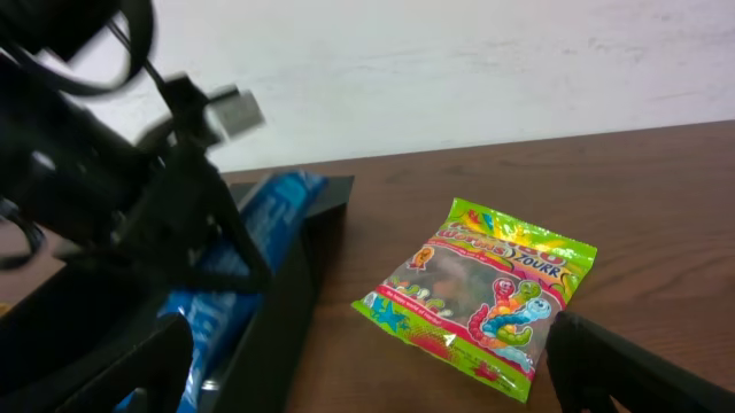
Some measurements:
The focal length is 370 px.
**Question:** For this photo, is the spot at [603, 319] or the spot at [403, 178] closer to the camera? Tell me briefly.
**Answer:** It looks like the spot at [603, 319] is nearer.

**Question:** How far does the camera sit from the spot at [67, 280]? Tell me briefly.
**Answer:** The spot at [67, 280] sits about 30.3 cm away.

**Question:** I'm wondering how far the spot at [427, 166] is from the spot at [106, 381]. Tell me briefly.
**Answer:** Approximately 51.9 cm.

